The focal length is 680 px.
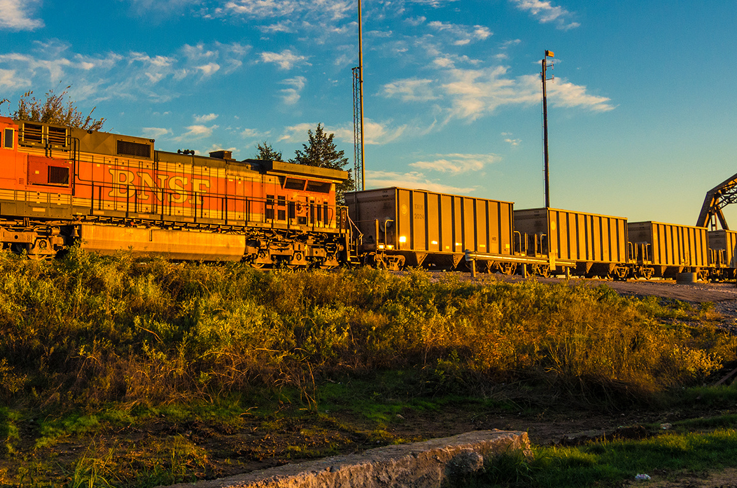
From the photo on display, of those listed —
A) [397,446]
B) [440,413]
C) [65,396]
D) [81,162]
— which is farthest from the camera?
[81,162]

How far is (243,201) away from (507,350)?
1186cm

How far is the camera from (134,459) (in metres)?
7.16

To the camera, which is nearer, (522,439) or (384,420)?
(522,439)

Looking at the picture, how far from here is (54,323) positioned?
10855 millimetres

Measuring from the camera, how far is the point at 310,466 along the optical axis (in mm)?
5940

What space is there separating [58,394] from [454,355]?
664 centimetres

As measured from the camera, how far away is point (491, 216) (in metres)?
30.7

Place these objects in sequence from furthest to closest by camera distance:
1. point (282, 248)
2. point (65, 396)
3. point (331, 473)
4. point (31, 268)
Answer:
point (282, 248) > point (31, 268) > point (65, 396) > point (331, 473)

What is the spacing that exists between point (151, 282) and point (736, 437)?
1037 centimetres

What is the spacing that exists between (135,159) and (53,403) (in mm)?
11843

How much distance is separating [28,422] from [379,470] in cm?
476

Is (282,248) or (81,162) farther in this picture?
(282,248)

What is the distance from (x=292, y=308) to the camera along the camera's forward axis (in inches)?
564

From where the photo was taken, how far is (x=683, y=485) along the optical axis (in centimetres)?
670

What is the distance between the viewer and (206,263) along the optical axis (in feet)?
62.0

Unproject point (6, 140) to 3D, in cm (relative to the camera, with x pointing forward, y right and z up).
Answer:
(1658, -941, 265)

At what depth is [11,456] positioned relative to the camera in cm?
713

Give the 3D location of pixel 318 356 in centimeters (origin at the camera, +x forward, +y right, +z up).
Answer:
(1198, -90, -194)

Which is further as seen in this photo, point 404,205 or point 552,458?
point 404,205

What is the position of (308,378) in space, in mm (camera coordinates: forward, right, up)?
(11024, -989, -2123)

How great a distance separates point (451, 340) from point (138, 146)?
11.3 m

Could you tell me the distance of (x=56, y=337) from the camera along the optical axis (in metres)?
10.5
